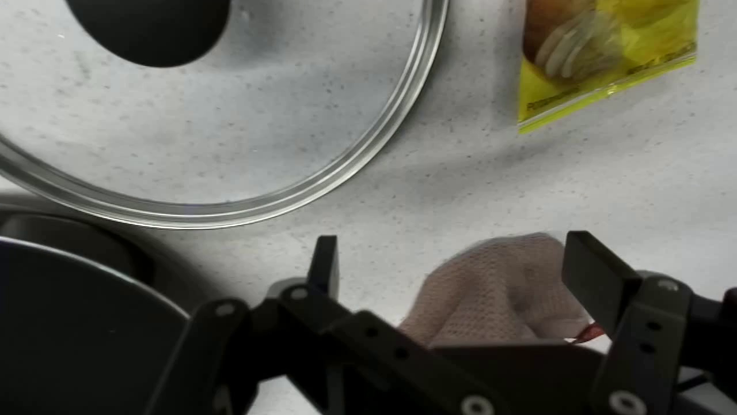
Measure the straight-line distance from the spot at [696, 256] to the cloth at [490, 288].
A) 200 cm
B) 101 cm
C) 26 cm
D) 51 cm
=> C) 26 cm
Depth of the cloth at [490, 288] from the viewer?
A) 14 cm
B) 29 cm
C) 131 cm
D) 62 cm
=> B) 29 cm
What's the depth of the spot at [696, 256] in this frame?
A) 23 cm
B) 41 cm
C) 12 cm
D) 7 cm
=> B) 41 cm
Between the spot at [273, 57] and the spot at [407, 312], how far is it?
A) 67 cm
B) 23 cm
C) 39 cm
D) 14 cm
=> B) 23 cm
